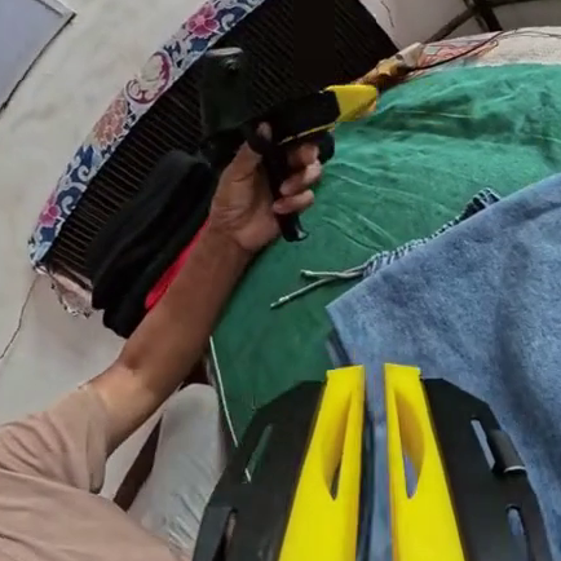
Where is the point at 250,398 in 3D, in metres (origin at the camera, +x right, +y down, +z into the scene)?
(-0.055, 0.191, 0.585)

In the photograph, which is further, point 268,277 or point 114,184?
point 114,184

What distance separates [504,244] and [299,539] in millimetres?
340

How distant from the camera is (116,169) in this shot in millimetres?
1279

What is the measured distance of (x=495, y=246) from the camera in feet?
1.039

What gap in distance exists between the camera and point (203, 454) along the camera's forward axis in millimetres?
562

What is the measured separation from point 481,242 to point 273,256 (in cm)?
51.5

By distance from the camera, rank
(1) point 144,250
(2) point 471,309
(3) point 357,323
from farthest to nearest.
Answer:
1. (1) point 144,250
2. (3) point 357,323
3. (2) point 471,309

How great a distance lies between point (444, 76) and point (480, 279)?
0.669 m

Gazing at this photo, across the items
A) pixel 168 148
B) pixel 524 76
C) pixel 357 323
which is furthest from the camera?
pixel 168 148

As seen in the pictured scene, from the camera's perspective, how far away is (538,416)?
222 mm

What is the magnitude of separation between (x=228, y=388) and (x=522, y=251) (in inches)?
21.30

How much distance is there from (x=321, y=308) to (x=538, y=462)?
390mm

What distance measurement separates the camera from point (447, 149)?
0.601 meters

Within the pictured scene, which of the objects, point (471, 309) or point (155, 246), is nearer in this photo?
point (471, 309)

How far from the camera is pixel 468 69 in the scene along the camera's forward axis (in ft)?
2.292

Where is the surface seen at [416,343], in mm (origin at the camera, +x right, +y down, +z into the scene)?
(134, 59, 336)

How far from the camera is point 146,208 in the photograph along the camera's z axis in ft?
2.823

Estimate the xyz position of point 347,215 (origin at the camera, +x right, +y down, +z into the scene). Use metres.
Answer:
(0.121, -0.126, 0.688)

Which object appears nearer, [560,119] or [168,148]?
[560,119]

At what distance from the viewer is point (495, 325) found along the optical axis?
0.290 m

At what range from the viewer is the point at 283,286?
0.692m

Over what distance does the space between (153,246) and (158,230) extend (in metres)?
0.034
